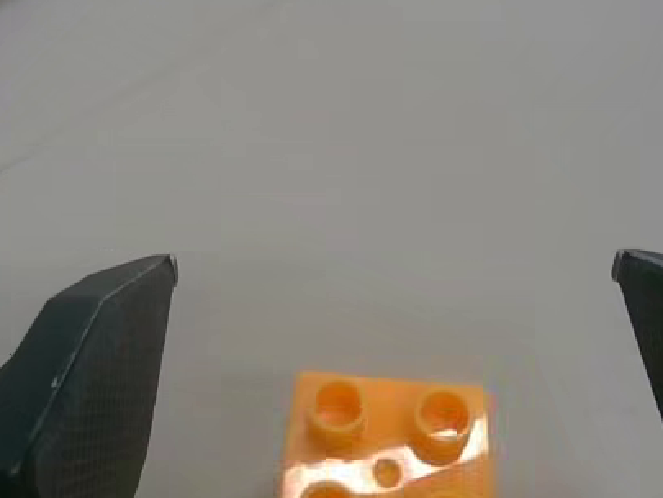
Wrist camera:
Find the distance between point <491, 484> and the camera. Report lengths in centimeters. 9.7 cm
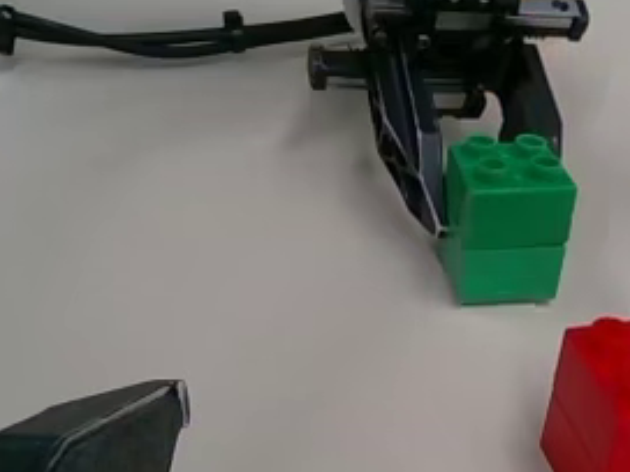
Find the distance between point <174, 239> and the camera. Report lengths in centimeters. 29.5 cm
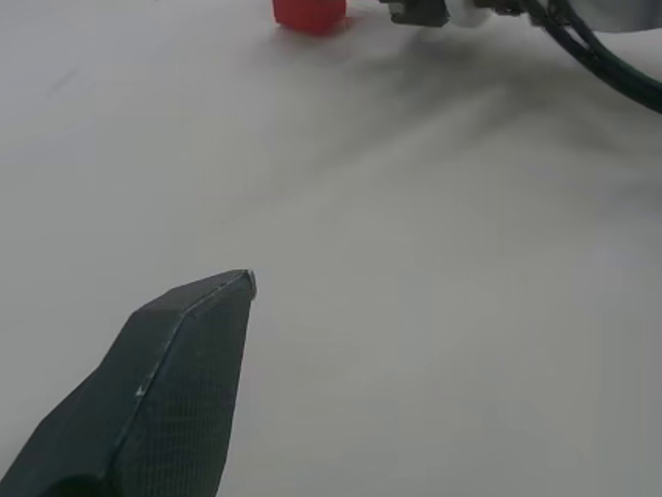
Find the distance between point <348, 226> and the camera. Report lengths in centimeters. 23.5 cm
